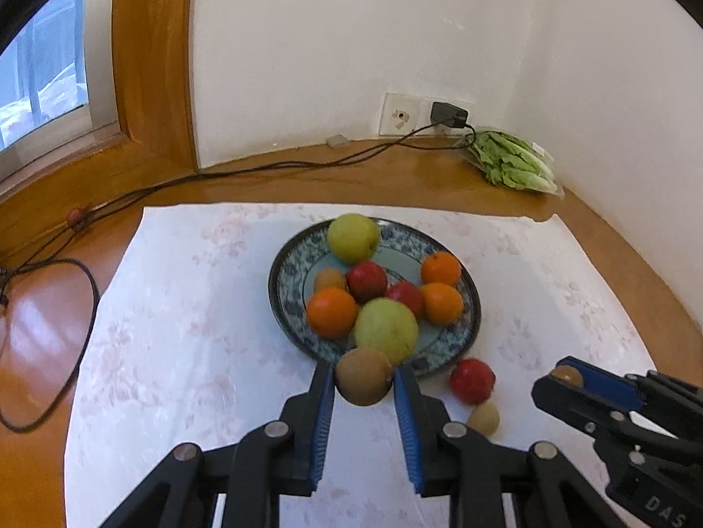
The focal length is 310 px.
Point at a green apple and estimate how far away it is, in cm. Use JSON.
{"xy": [352, 235], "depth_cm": 24.7}
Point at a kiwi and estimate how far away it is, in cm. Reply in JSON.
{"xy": [363, 371], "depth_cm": 11.4}
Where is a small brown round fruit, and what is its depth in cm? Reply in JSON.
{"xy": [330, 278], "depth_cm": 22.7}
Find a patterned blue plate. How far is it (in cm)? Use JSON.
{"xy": [402, 251], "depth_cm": 29.5}
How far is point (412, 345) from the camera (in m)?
0.191
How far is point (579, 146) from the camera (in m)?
0.528
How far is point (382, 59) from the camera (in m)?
0.407
